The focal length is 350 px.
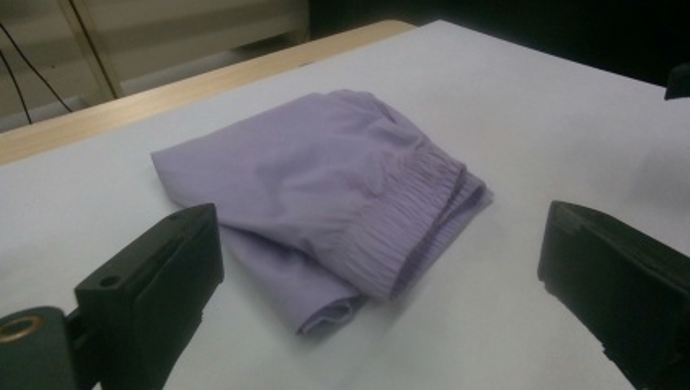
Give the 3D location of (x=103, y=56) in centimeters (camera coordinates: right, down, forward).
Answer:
(-81.3, -46.7, 117.5)

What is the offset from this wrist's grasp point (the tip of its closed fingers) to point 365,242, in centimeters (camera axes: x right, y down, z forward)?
(0.1, 1.8, 7.5)

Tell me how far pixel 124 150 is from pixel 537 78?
1.471ft

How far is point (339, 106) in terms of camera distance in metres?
0.335

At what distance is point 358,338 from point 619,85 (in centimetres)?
44.3

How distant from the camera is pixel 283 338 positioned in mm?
187

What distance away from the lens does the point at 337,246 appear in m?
0.191

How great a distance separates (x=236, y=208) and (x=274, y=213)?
25 mm

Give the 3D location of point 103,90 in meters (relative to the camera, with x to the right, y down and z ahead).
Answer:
(-0.845, -0.367, 1.223)

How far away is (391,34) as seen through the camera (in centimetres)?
56.9

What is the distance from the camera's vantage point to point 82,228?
236mm

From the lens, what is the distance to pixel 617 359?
0.071 metres

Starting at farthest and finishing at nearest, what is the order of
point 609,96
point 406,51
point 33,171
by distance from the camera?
point 406,51 > point 609,96 > point 33,171

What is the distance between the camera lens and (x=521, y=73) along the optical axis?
0.430 metres

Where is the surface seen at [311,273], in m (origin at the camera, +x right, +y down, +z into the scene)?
(-0.019, 0.043, 0.195)

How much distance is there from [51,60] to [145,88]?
12.02 inches

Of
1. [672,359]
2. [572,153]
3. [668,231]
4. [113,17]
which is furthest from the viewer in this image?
[113,17]

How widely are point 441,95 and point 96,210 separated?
1.099 ft

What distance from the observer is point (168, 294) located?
0.070m

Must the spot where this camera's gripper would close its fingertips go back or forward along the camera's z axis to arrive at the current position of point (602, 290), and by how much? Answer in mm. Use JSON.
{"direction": "back", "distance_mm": 40}

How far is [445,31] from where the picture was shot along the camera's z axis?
0.525 meters

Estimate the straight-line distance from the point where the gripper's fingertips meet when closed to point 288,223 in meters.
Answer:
0.100

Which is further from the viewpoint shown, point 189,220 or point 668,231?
point 668,231

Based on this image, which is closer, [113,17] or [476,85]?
[476,85]

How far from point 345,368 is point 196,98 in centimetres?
34.9

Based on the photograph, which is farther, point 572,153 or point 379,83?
point 379,83

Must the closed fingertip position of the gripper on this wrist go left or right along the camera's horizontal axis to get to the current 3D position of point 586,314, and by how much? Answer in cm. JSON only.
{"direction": "right", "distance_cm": 4.4}
